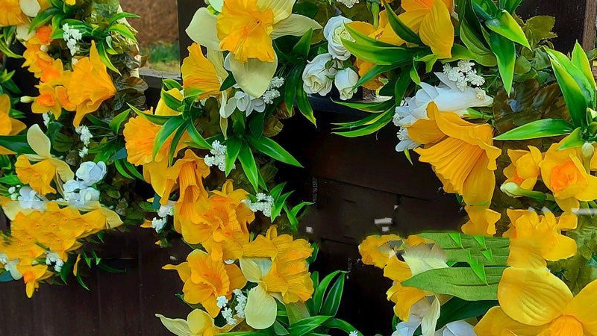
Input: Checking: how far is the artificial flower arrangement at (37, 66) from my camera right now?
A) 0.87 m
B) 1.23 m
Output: B
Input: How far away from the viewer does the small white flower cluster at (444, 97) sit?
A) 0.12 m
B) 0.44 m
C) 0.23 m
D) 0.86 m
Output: D
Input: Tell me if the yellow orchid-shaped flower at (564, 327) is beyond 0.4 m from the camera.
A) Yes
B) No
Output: A
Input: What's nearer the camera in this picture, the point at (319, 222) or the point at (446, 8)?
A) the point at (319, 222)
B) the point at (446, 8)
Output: B
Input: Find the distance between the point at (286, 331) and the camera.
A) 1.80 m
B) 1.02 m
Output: B
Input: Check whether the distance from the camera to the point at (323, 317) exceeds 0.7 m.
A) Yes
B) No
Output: A
